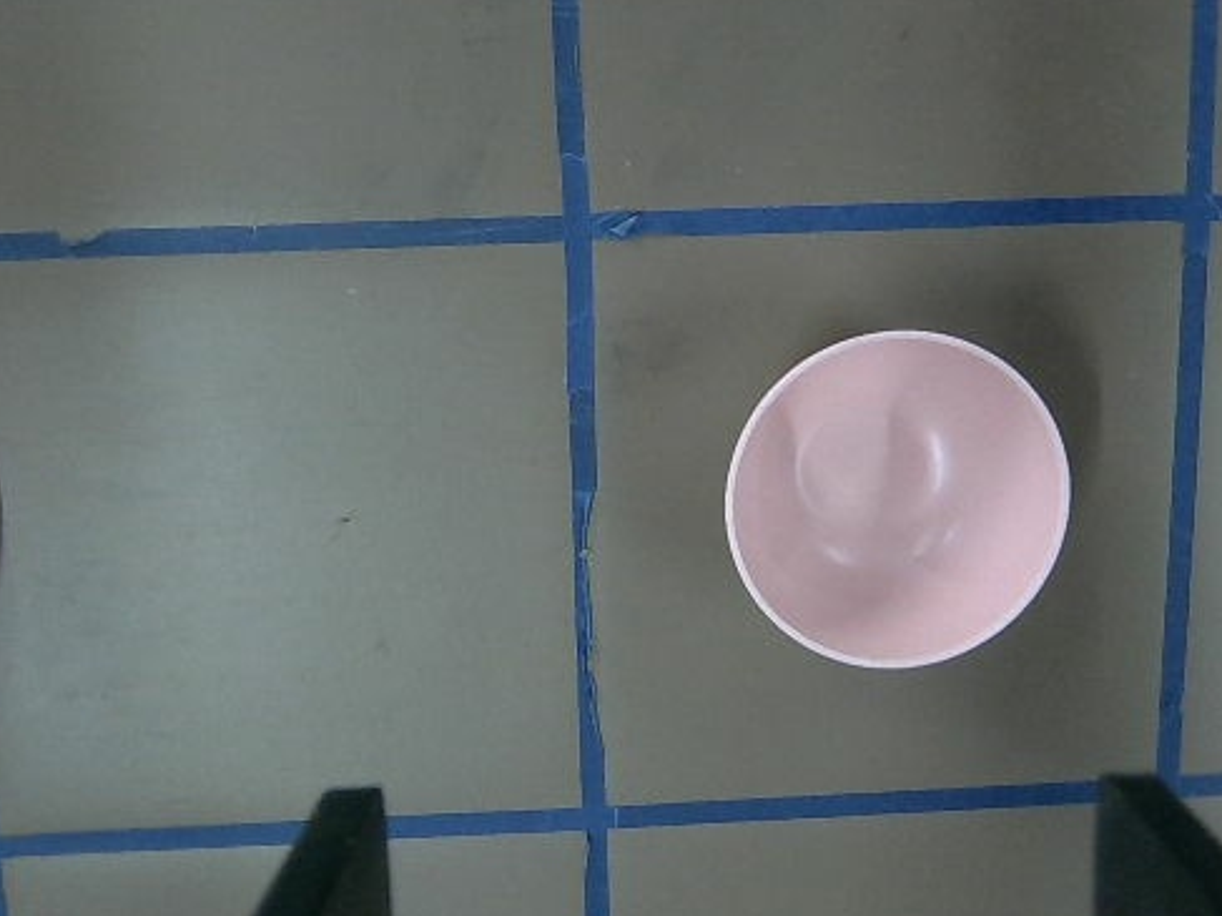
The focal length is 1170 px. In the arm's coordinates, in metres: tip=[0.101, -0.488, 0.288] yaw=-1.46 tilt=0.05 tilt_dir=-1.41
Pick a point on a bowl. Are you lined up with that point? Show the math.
Bowl: pixel (902, 475)
Spot straight below the gripper: (647, 464)
Error right in the image ≈ 0.098 m
Error up in the image ≈ -0.007 m
Image right, in the arm's axes = (cos(yaw), sin(yaw)) = (cos(-1.46), sin(-1.46)) = (0.111, -0.994)
Image up, in the arm's axes = (-sin(yaw), cos(yaw)) = (0.994, 0.111)
Move = error right * image right + error up * image up = 0.098 * (0.111, -0.994) + (-0.007) * (0.994, 0.111) = (0.004, -0.098) m
Target = tip + move = (0.101, -0.488) + (0.004, -0.098) = (0.105, -0.586) m
Distance to move = sqrt(0.004^2 + (-0.098)^2) = 0.098 m
Lined up (within 0.02 m)? 0.098 >= 0.02, so no
